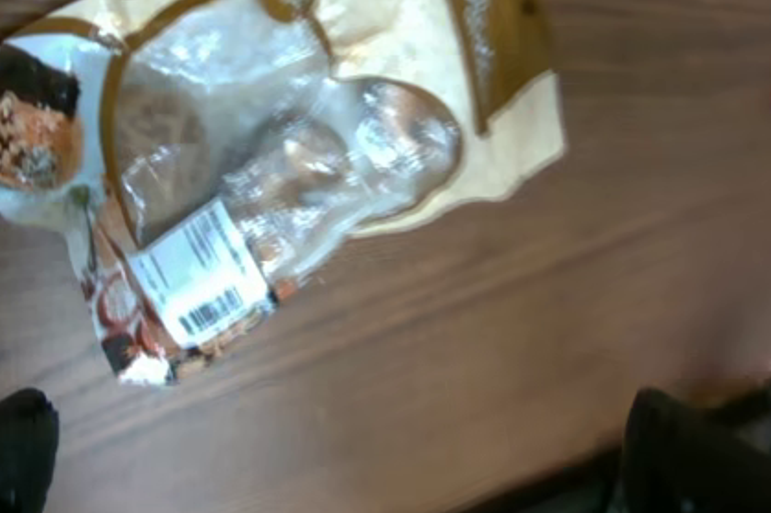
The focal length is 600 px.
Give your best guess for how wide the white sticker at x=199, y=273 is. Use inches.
1.5 inches
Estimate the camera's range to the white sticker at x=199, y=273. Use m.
0.210 metres
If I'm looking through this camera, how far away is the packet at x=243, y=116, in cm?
20.5 centimetres
